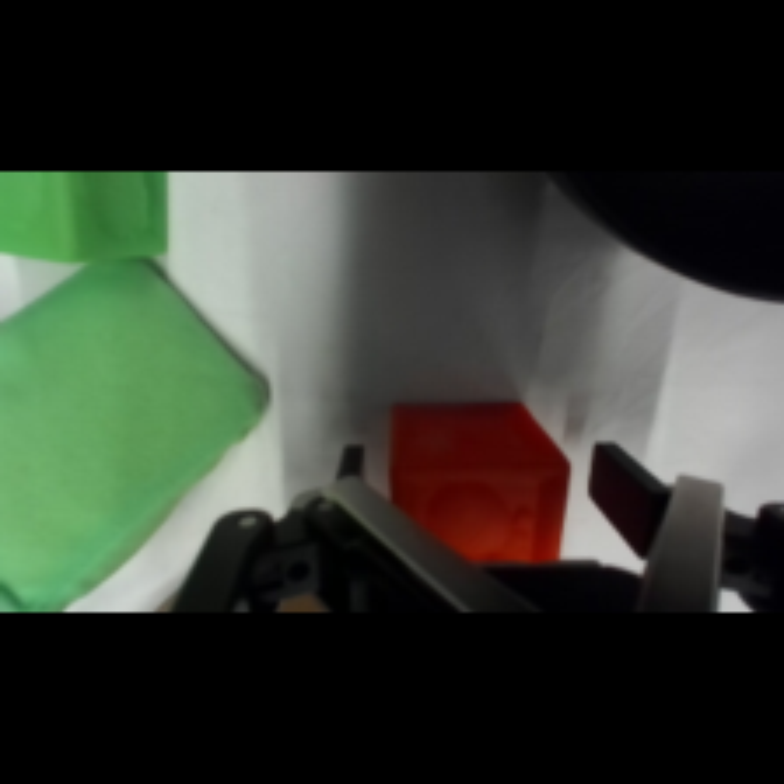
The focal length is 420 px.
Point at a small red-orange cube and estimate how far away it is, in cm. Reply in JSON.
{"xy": [477, 484], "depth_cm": 13.5}
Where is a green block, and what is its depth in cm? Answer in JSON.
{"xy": [106, 421], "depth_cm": 13.5}
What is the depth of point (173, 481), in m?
0.141
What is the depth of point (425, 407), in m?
0.175
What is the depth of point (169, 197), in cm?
15.2
